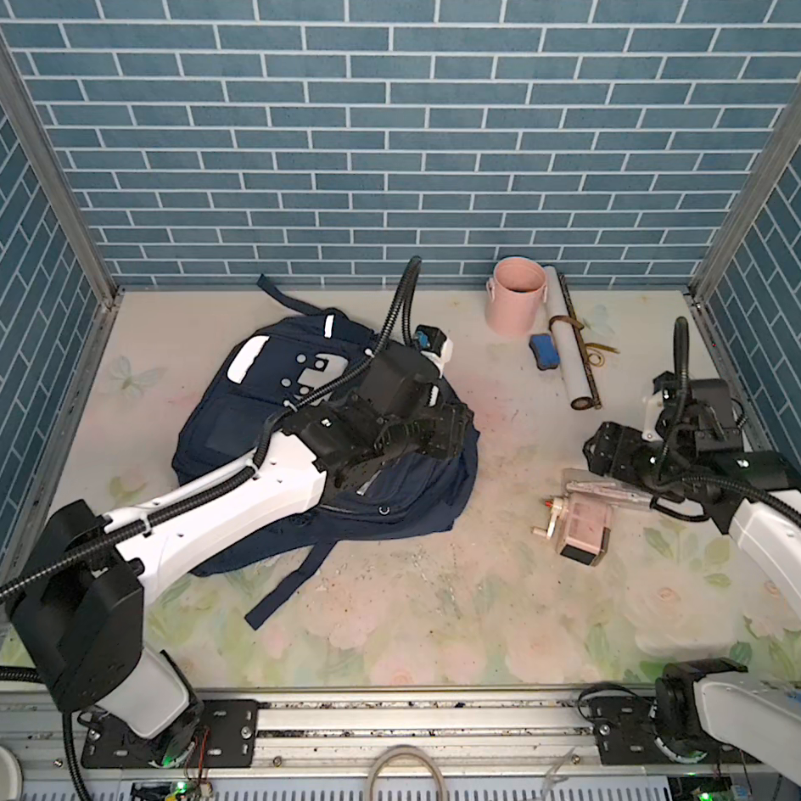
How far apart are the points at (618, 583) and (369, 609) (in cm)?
35.0
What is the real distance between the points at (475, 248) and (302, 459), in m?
0.75
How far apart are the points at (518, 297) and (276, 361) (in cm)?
43.7
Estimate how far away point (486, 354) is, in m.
1.14
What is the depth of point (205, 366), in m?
1.10
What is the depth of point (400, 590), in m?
0.87
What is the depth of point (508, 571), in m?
0.89
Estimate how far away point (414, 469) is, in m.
0.91
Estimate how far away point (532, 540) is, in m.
0.91
